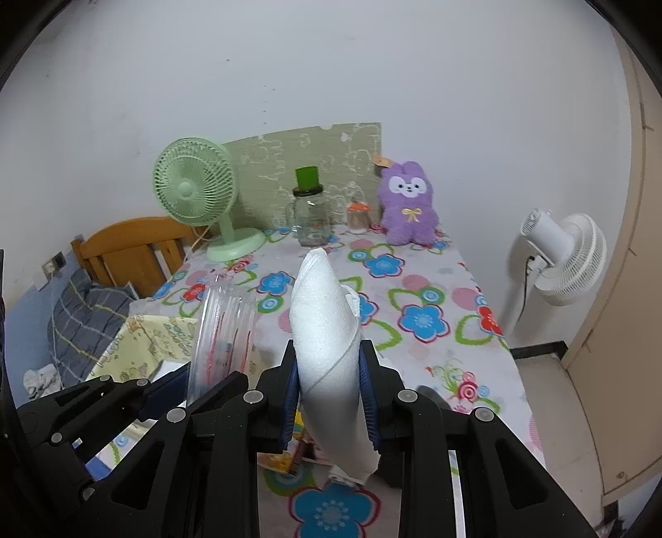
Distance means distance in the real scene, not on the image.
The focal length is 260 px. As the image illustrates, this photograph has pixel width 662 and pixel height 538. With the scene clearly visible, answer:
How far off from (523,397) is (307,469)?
270 millimetres

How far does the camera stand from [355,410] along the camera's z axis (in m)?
0.103

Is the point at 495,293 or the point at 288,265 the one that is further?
the point at 495,293

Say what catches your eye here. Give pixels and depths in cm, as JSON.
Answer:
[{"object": "floral tablecloth", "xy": [414, 290], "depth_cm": 43.3}]

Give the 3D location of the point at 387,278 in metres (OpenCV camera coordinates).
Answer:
(0.109, -0.009, 0.471)

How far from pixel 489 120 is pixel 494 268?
0.485 meters

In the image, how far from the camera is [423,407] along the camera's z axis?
0.232 ft

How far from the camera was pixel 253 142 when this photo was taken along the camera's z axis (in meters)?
0.608

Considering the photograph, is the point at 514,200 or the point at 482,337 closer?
the point at 482,337

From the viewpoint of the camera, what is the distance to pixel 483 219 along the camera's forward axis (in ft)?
2.142

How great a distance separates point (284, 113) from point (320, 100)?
100mm

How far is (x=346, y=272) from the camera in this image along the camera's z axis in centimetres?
50.2

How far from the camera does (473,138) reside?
0.527m

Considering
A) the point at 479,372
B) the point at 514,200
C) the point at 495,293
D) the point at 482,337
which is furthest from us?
the point at 495,293

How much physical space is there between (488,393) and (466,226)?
0.570 meters

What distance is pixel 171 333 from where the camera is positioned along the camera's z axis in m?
0.288

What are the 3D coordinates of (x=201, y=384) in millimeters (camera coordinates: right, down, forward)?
(-69, 54, 117)

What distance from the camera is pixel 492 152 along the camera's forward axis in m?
0.536
